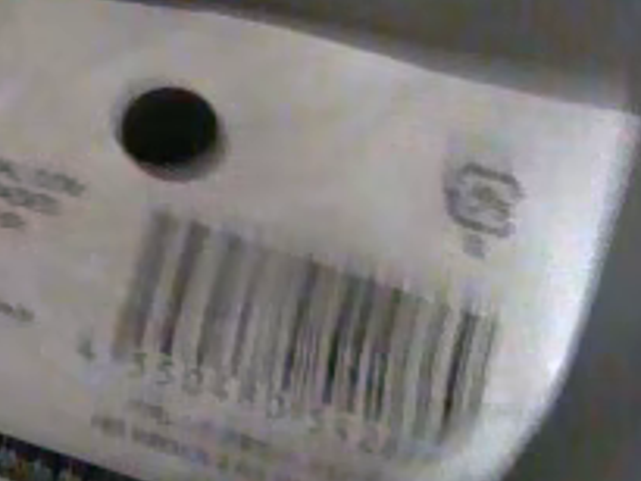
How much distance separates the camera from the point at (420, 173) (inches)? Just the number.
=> 3.3
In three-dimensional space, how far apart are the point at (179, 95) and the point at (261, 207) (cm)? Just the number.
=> 1.2
